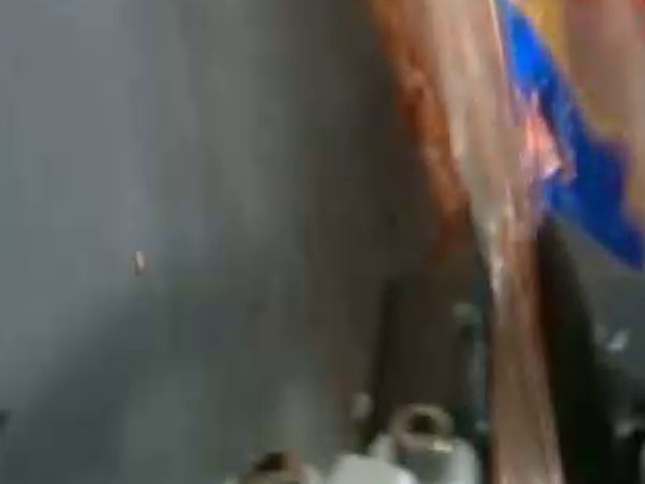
- Distance of the spot at (326, 382) from the lens? Tell me briefly.
- About 12.9cm.
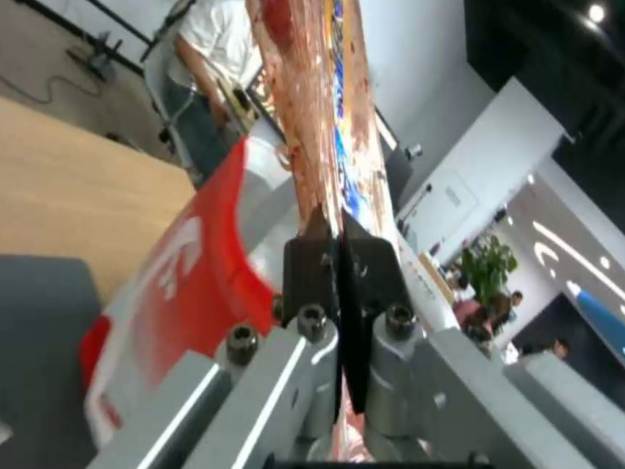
- Distance of the spot at (218, 147) from the lens? Tell me briefly.
- About 179.7cm.
